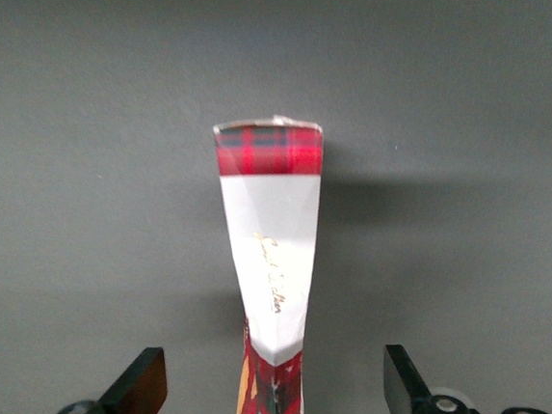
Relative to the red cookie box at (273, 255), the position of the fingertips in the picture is lower.
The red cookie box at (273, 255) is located 4.7 centimeters from the end effector's fingertips.
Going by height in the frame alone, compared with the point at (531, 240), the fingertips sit lower.
